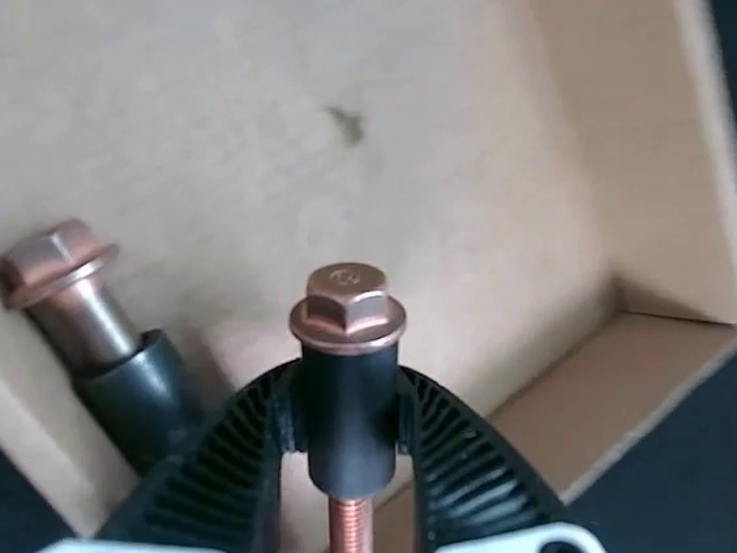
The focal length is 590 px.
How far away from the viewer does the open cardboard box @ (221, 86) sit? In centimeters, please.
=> 14.5
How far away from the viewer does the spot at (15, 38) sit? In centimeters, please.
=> 12.4
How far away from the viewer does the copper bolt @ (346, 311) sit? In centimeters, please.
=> 10.3
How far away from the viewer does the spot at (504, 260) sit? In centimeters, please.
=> 19.3
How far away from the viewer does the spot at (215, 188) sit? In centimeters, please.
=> 14.6
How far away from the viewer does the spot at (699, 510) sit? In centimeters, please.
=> 26.2
